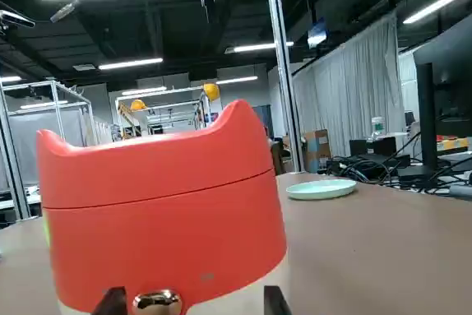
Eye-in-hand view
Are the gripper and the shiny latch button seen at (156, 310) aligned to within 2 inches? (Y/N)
Y.
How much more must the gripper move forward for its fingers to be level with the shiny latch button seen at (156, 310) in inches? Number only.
0.4
